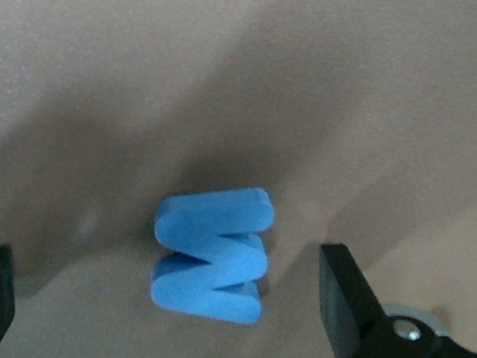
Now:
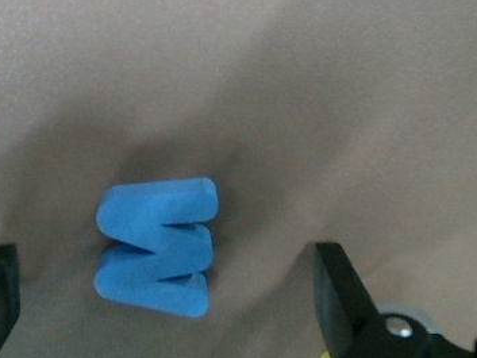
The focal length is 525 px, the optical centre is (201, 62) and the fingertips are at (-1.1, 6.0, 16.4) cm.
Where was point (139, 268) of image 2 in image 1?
[195, 278]
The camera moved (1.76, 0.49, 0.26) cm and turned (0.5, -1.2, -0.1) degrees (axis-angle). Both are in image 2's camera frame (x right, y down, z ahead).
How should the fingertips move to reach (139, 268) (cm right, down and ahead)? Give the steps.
In image 1: (195, 278)
Lens distortion: small
Without the rotation = (195, 278) rotated by (-0.5, 1.2, 0.1) degrees = (206, 283)
Shift in x = 206 - 139 = 67 px
Pixels from centre = 206 - 201 = 5 px
Depth = (focal length · move right - pixels from centre · move ahead) / shift = (525 · 1.76 - 5 · 0.26) / 67 = (924 - 1.3) / 67 = 922.7 / 67 = 13.8 cm
Right of the camera = (x - centre x) · depth / focal length = (139 - 201) · 13.8 / 525 = -1.6 cm
Down from the camera = (y - centre y) · depth / focal length = (268 - 62) · 13.8 / 525 = 5.4 cm
Offset = (right, down, depth) - fingertips = (-1.6, 5.4, 13.8) - (-1.1, 6.0, 16.4) = (-0.5, -0.6, -2.6) cm
Would the fingertips close on that exact spot? yes
